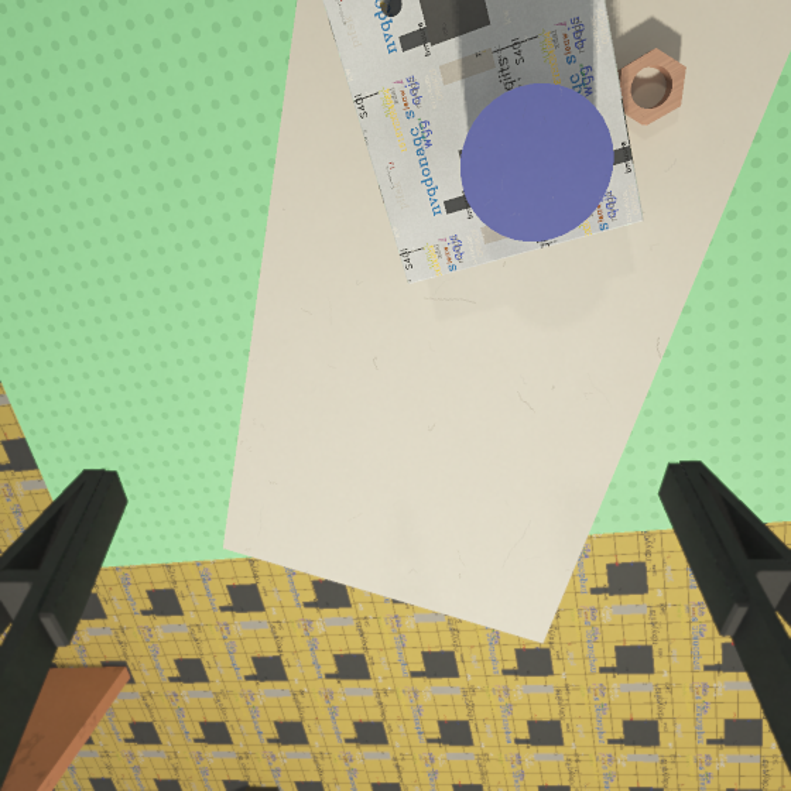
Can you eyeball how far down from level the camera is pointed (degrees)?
65 degrees.

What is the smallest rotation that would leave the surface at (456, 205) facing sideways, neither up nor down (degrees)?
90 degrees.

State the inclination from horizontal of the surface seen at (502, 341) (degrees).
0 degrees.

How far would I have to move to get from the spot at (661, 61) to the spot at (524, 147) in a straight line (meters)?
0.12 meters.

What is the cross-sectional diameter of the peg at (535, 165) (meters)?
0.05 meters.

